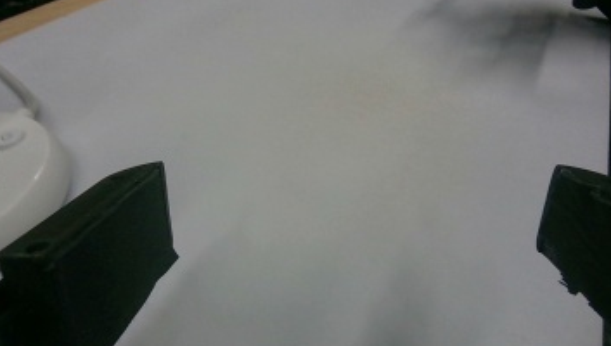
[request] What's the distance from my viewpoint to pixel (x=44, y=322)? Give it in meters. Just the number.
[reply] 0.062
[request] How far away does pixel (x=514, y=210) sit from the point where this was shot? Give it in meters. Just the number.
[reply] 0.215
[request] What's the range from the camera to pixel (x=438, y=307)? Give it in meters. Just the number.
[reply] 0.178
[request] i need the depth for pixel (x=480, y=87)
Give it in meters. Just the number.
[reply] 0.298
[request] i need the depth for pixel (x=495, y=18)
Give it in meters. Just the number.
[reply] 0.379
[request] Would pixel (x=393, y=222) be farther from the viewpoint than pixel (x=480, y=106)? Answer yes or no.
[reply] no
